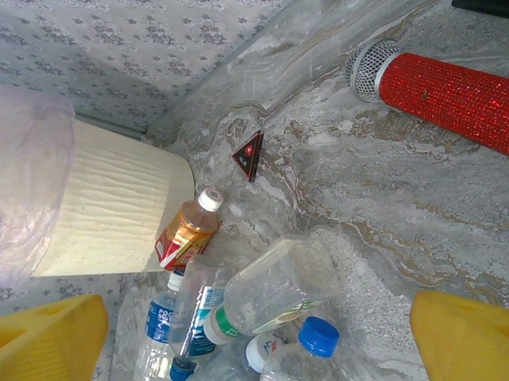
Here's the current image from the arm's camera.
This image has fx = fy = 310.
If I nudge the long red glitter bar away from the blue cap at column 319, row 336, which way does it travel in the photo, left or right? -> right
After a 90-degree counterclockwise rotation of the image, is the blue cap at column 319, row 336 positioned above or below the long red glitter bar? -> below
